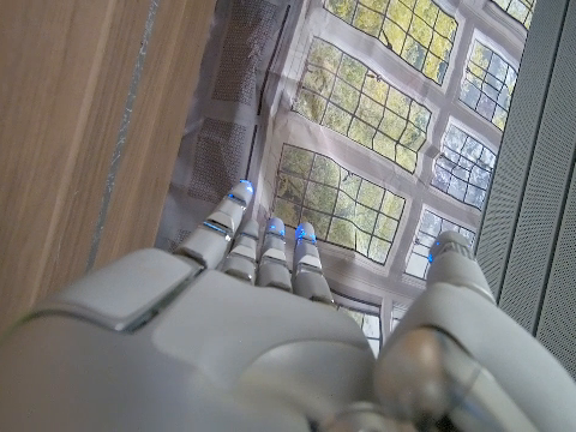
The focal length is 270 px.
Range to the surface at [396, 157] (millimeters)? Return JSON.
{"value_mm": 650}
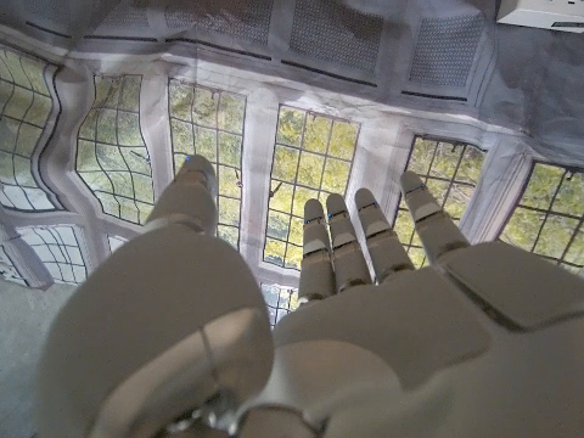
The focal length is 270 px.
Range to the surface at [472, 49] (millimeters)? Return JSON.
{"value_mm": 471}
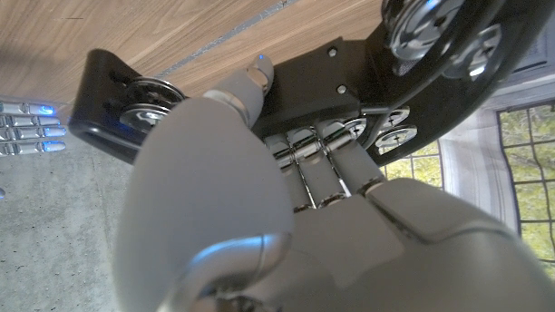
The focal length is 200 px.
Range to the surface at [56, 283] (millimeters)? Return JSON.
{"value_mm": 634}
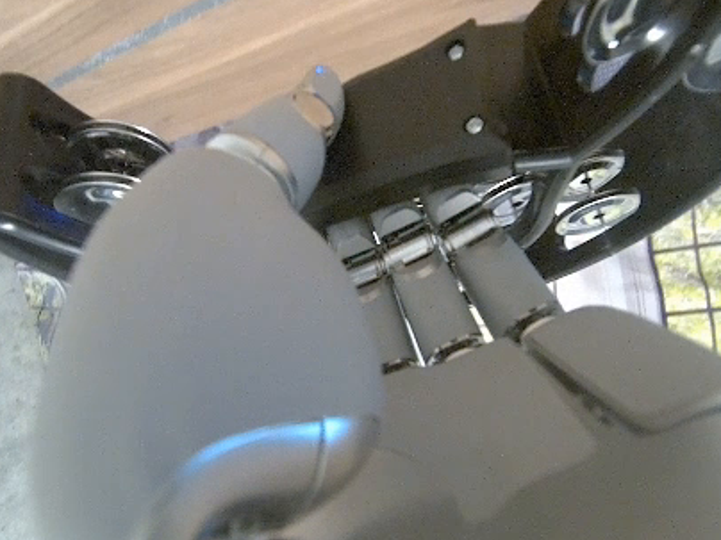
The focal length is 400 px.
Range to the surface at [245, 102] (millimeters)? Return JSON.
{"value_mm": 624}
